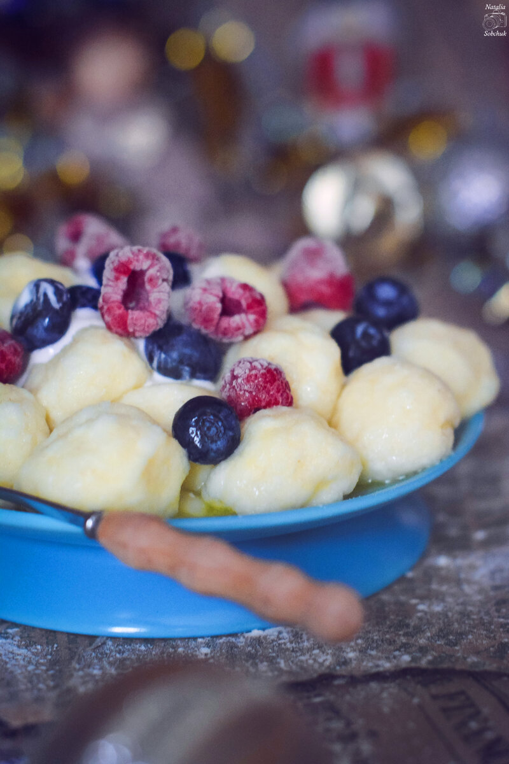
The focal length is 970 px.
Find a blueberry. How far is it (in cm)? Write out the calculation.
Pixel: (183, 353)
Edges: (145, 340), (221, 364)
Size in the image = √((221 − 145)² + (364 − 340)²) = 80 px
Real size ≈ 2.0 cm
Distance = focal length × real size ÷ size in the image = 970 × 2.0 ÷ 80 = 24.2 cm
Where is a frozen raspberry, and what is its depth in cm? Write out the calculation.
Pixel: (135, 291)
Edges: (130, 336), (140, 247)
Size in the image = √((140 − 130)² + (336 − 247)²) = 90 px
Real size ≈ 2.3 cm
Distance = focal length × real size ÷ size in the image = 970 × 2.3 ÷ 90 = 24.8 cm
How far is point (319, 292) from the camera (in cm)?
29.4
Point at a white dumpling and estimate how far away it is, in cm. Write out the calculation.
Pixel: (108, 463)
Edges: (26, 461), (188, 465)
Size in the image = √((188 − 26)² + (465 − 461)²) = 162 px
Real size ≈ 3.5 cm
Distance = focal length × real size ÷ size in the image = 970 × 3.5 ÷ 162 = 21.0 cm
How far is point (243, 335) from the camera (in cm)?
25.8
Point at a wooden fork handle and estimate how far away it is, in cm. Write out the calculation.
Pixel: (229, 573)
Edges: (89, 521), (359, 624)
Size in the image = √((359 − 89)² + (624 − 521)²) = 289 px
Real size ≈ 5.4 cm
Distance = focal length × real size ÷ size in the image = 970 × 5.4 ÷ 289 = 18.1 cm
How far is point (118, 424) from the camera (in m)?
0.215
